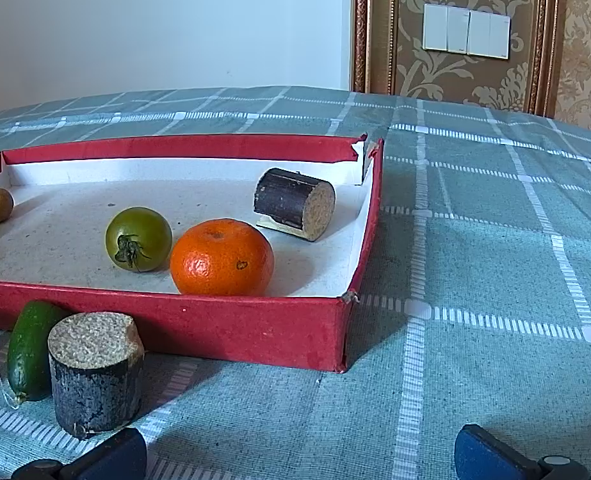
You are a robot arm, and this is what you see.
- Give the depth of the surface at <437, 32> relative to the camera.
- Approx. 0.811m.
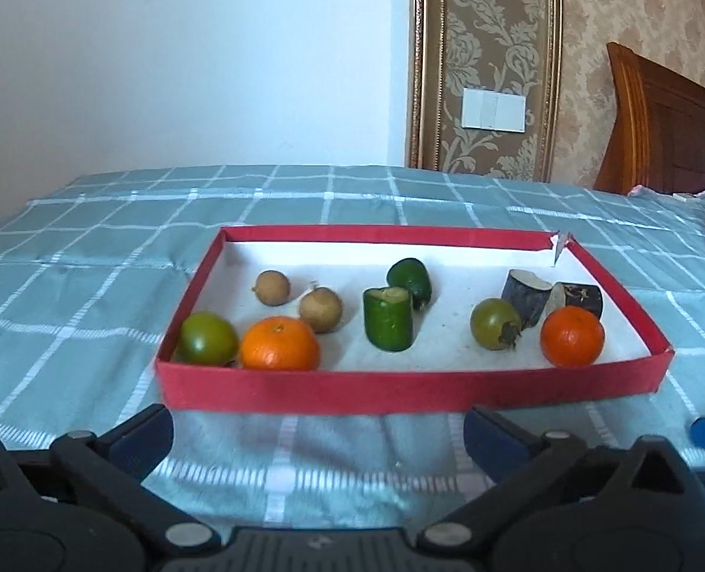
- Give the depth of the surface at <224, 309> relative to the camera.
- Approx. 0.313m.
